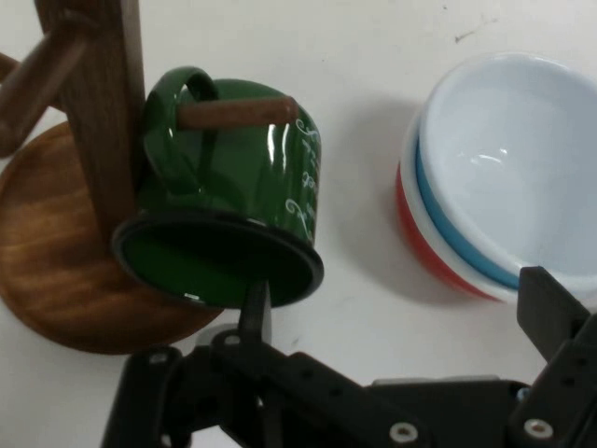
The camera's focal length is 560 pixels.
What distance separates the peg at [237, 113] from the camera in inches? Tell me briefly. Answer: The distance from the camera to the peg at [237, 113] is 7.7 inches.
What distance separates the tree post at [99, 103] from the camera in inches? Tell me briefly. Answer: The distance from the camera to the tree post at [99, 103] is 7.3 inches.
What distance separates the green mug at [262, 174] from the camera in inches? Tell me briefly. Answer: The distance from the camera to the green mug at [262, 174] is 8.7 inches.
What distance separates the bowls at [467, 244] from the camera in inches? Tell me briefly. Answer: The distance from the camera to the bowls at [467, 244] is 11.4 inches.
